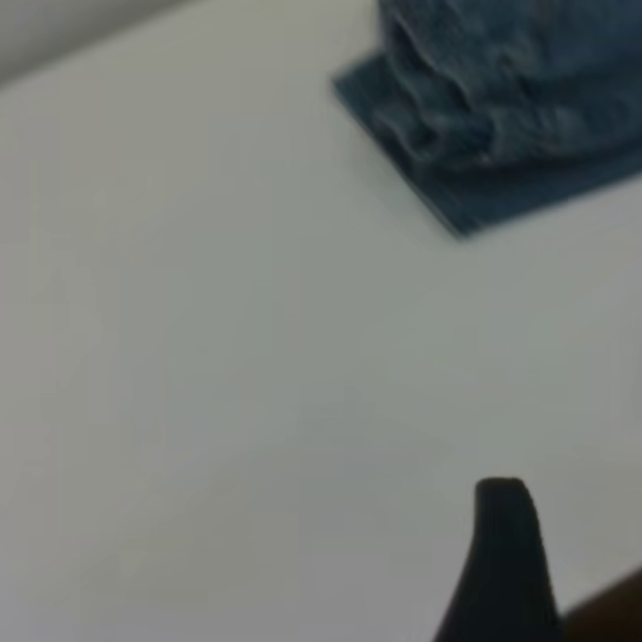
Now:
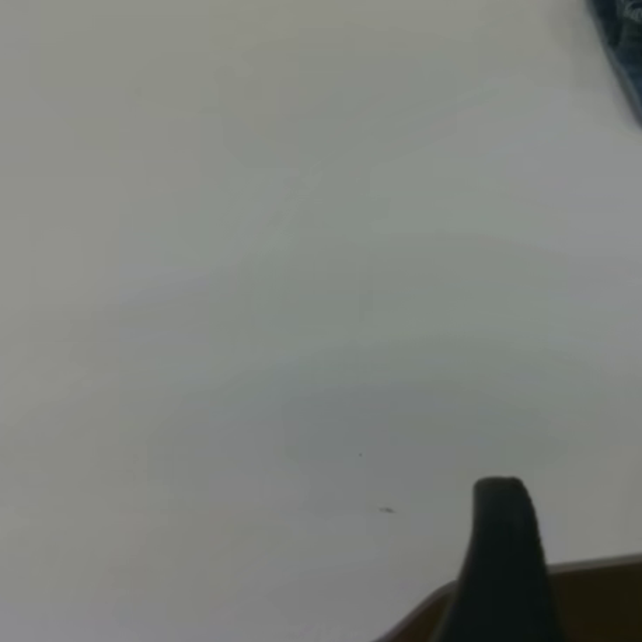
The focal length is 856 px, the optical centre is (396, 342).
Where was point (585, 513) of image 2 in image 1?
hidden
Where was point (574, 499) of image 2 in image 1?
hidden
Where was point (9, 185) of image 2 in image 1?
out of view
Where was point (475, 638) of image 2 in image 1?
on the gripper
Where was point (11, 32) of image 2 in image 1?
out of view
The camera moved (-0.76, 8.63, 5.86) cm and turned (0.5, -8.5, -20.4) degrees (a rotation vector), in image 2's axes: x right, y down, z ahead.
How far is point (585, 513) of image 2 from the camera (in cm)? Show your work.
Match in image 1: hidden, so can't triangulate
Depth ≈ 36.2 cm
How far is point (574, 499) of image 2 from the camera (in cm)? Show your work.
Match in image 1: hidden, so can't triangulate
Depth ≈ 36.5 cm
